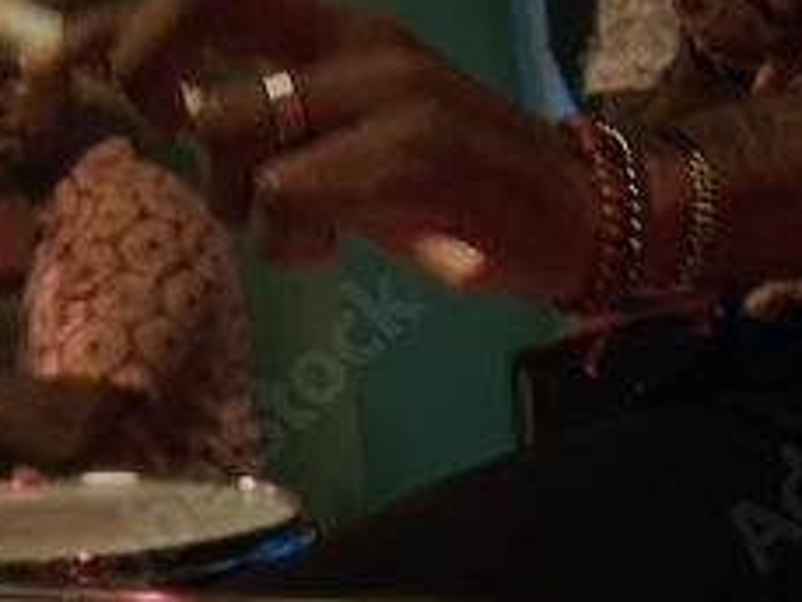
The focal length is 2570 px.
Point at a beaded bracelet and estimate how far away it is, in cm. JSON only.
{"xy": [611, 215], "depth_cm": 92.8}
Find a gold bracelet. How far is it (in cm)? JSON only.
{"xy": [632, 204], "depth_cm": 93.3}
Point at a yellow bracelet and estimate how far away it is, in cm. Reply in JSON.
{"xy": [698, 208], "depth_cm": 95.2}
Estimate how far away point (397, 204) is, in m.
0.870
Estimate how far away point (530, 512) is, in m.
1.208
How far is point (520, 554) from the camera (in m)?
1.194
